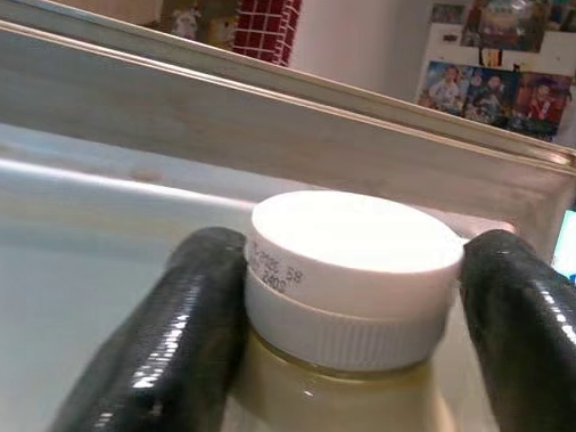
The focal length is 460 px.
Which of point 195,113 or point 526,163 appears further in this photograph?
point 526,163

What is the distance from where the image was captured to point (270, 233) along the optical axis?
75mm

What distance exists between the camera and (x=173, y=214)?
0.461 feet

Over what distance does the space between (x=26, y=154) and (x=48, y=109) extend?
0.014 metres

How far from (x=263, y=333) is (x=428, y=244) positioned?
32 millimetres

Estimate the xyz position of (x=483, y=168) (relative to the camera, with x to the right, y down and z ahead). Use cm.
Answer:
(7.6, -1.9, 17.6)

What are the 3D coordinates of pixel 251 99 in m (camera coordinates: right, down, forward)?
(-0.012, -0.036, 0.147)

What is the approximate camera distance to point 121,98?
0.452 ft

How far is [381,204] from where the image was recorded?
0.358 ft

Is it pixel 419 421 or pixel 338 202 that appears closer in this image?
pixel 419 421

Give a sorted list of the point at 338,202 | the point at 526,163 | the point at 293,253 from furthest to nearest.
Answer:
1. the point at 526,163
2. the point at 338,202
3. the point at 293,253

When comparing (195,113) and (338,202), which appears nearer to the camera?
(338,202)

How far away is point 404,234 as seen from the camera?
0.271 feet

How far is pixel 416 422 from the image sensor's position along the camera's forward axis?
0.076 m

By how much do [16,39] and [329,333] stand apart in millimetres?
117

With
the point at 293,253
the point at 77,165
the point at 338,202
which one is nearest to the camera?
the point at 293,253

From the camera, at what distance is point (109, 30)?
0.450 feet

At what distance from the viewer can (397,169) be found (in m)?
0.166

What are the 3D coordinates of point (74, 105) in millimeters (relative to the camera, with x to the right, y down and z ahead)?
(-61, -31, 135)

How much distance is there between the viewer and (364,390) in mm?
72

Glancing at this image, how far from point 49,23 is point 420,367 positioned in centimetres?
13.1

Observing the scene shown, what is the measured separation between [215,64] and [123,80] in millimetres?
28
